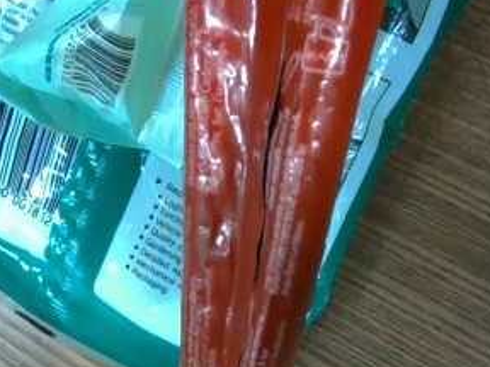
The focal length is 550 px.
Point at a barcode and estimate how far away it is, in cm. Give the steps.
Location: (97, 56)
Opposite edges: (71, 46), (125, 74)
Apparent size = √((125 - 71)² + (74 - 46)²) = 61 px
Real size ≈ 1.3 cm
Depth = focal length · real size / apparent size = 550 · 1.3 / 61 = 11.7 cm
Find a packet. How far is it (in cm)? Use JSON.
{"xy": [48, 208], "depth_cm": 17.3}
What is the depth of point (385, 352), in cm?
16.2
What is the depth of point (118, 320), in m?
0.178
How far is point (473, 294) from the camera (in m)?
0.148
